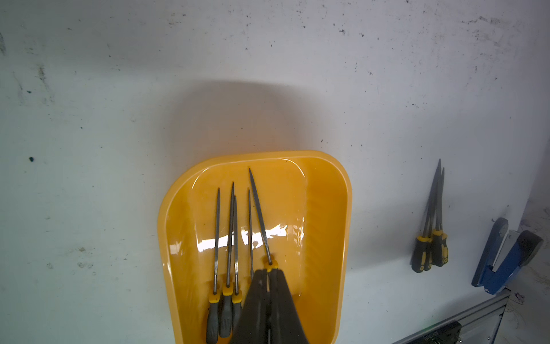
If you stretched a string from point (251, 18) straight to point (344, 145), how long would it be, in cm? 16.8 cm.
Which object lies further away from the lens, point (380, 249) or point (57, 150)? Point (380, 249).
Which one is deeper in the image, point (51, 165) or point (498, 121)? Point (498, 121).
How much distance separates the camera from point (465, 203), in cm? 36.7 cm.
So which is further, point (344, 145) or point (251, 18)? Point (344, 145).
